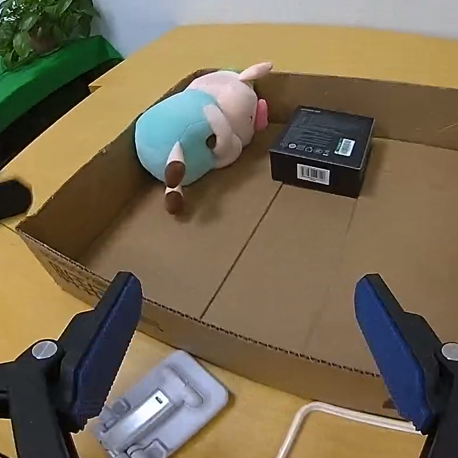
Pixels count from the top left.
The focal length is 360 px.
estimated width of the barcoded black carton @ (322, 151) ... 10.1 centimetres
